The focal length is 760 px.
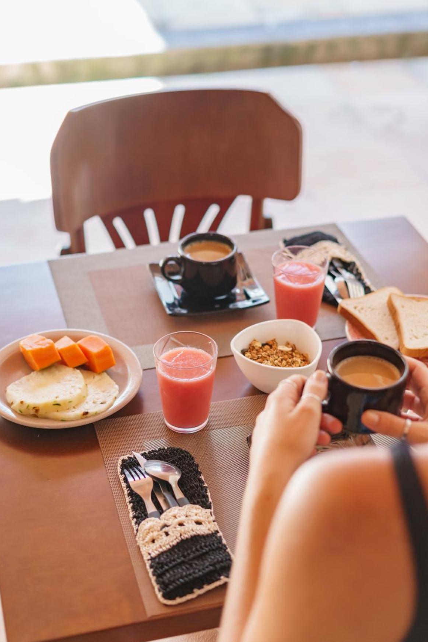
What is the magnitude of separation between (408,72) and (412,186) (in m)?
1.64

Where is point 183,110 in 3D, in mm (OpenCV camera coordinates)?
(-74, -507, 1828)

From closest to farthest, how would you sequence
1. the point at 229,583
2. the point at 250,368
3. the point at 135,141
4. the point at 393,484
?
the point at 393,484, the point at 229,583, the point at 250,368, the point at 135,141

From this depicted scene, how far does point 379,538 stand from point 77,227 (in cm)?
129

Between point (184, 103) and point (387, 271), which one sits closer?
point (387, 271)

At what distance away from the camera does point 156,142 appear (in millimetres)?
1822

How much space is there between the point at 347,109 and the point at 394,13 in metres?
1.42

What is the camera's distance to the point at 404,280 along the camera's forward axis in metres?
1.46

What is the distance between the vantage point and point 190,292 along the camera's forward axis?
136 cm

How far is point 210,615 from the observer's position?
0.85 metres

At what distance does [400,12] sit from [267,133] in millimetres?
3977

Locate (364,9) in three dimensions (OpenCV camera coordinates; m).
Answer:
(1.03, -2.14, 5.19)

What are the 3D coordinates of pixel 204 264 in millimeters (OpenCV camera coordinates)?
(-16, -98, 1316)

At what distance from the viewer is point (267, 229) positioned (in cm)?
179

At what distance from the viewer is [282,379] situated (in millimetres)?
1128

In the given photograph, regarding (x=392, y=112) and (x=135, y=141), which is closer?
(x=135, y=141)

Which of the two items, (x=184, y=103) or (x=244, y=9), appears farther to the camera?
(x=244, y=9)

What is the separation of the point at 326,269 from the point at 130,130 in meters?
0.70

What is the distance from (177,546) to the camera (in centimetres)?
90

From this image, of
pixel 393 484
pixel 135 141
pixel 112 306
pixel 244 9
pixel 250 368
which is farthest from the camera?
pixel 244 9

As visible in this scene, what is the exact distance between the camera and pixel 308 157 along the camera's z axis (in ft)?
12.6

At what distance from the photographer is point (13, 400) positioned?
3.59ft

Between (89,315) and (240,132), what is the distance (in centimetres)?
74
